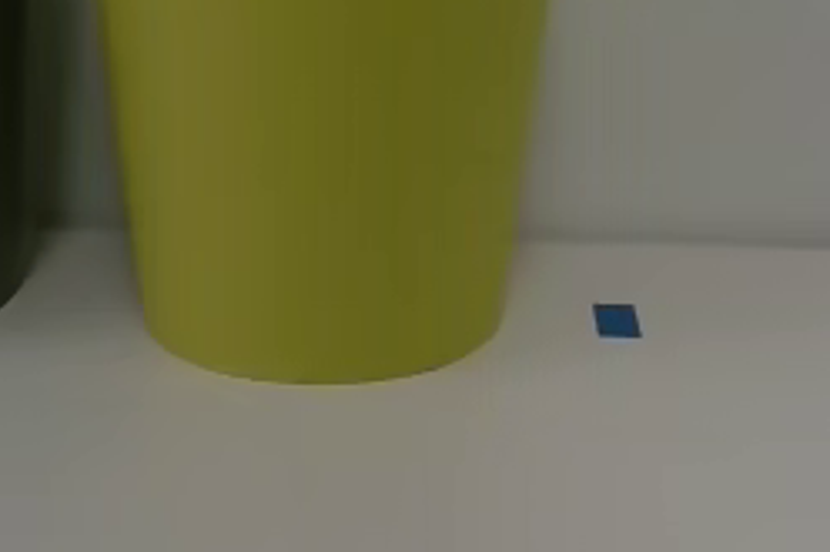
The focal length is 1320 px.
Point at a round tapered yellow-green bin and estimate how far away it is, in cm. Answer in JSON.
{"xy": [319, 45], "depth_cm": 45.4}
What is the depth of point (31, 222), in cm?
68.2
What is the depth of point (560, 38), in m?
0.650
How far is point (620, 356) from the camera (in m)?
0.548
